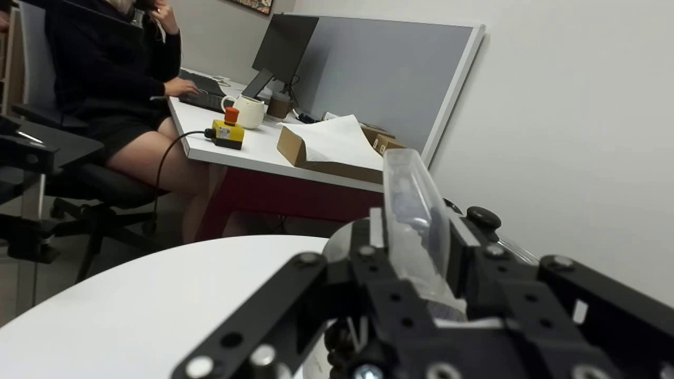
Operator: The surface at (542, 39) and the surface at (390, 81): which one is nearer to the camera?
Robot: The surface at (542, 39)
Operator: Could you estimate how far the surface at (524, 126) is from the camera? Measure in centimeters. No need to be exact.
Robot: 106cm
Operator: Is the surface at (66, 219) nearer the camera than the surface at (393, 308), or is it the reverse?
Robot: The surface at (393, 308)
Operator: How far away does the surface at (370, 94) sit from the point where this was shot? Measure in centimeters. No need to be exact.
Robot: 162cm
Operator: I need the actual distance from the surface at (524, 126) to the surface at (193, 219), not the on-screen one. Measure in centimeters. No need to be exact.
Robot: 99cm
